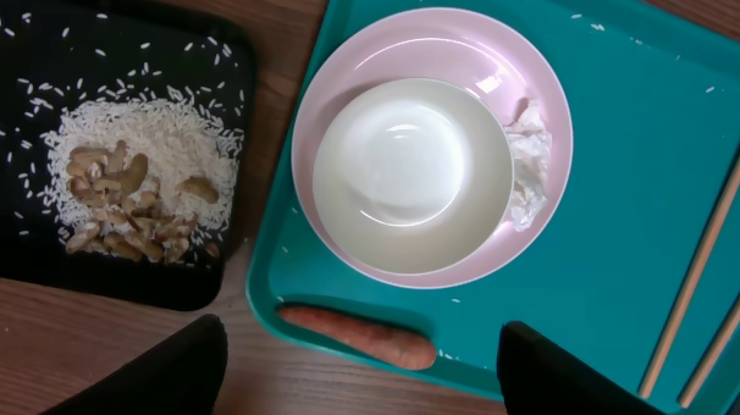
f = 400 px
What left-right shift would put the TCP in line with the round plate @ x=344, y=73?
Answer:
left: 1.2 centimetres
sideways move needed to align with the white bowl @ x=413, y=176?
a: right: 3.5 centimetres
b: left: 3.5 centimetres
Answer:
a
Tell me the along-axis distance from the gripper's tips to the black tray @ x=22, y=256.
a: 62.8 centimetres
b: 16.4 centimetres
c: 25.6 centimetres
d: 40.1 centimetres
Answer:
b
How far does the crumpled tissue sit to either side of the jaws?
a: right: 11.0 centimetres
b: left: 11.0 centimetres
Answer:
a
To grab the black tray, do I steer left or right?
a: right
b: left
Answer:
b
Suppose you drive the end effector forward by 40 centimetres. Would you still come up short of the crumpled tissue?
a: No
b: Yes
Answer:
a
